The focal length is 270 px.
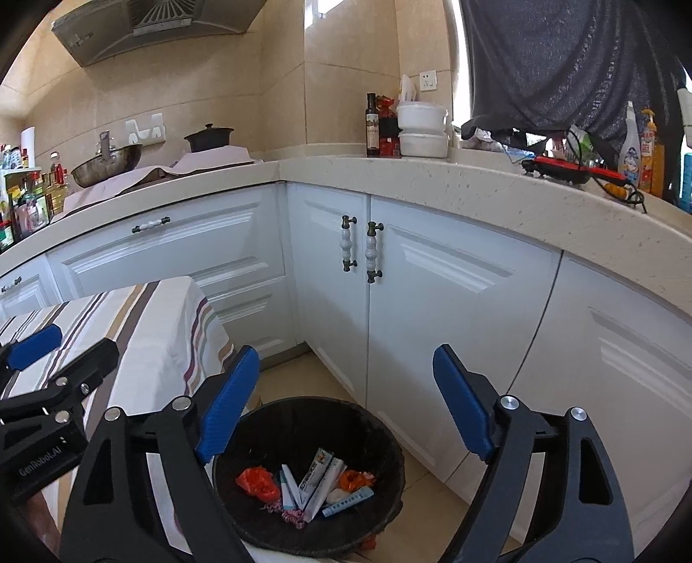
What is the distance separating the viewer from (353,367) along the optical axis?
734 millimetres

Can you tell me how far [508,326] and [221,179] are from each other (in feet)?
2.39

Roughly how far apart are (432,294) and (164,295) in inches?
17.74

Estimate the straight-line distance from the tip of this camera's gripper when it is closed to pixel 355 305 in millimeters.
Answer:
493

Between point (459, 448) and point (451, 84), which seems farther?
point (451, 84)

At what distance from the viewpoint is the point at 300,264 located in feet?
2.73

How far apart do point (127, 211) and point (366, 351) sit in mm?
728

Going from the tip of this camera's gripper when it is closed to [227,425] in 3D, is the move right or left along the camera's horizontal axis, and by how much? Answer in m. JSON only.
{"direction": "left", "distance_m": 0.043}

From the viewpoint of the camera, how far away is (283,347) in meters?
1.00

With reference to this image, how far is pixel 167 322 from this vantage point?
31.2 cm

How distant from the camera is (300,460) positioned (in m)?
0.39

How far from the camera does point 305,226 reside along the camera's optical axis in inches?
28.72

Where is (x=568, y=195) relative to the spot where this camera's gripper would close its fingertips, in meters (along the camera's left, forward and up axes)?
(-0.202, 0.044, 0.113)

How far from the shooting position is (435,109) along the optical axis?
0.71 m

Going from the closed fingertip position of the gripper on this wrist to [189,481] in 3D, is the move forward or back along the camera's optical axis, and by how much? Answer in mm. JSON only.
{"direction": "back", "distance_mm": 86}

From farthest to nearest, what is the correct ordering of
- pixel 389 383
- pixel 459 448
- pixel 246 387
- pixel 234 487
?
1. pixel 389 383
2. pixel 459 448
3. pixel 234 487
4. pixel 246 387

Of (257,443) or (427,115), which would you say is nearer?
(257,443)

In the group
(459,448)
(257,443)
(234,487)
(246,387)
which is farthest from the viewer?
(459,448)

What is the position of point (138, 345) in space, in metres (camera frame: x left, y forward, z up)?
(0.271, 0.262, -0.086)

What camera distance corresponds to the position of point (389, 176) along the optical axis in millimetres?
373

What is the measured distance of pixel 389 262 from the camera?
1.557ft

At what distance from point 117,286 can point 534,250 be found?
0.93 m

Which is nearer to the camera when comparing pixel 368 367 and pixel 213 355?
pixel 213 355

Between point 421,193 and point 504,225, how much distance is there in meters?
0.12

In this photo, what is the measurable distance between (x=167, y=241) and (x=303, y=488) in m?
0.69

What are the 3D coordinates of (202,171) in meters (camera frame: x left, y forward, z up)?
(0.411, 0.638, 0.307)

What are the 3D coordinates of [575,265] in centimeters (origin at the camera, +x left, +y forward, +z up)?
(-24.3, 20.6, 1.5)
